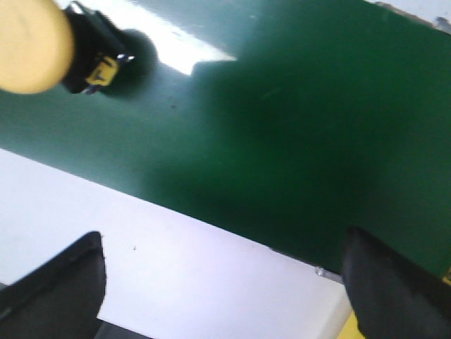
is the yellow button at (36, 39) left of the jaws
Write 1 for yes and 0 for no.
1
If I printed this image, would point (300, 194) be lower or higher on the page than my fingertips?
higher
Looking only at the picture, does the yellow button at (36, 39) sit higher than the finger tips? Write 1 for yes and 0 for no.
1
